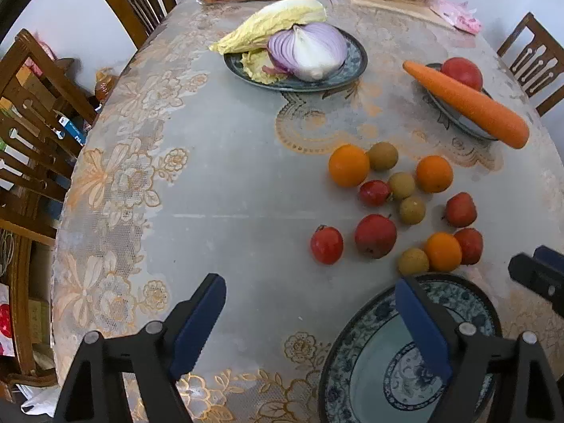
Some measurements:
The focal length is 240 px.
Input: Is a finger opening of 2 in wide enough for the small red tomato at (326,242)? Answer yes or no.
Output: yes
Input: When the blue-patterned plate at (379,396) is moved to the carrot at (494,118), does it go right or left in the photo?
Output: right
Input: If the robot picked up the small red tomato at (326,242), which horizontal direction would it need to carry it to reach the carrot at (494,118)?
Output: right
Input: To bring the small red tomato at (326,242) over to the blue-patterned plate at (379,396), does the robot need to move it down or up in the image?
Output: down
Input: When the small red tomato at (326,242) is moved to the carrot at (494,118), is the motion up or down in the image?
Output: up
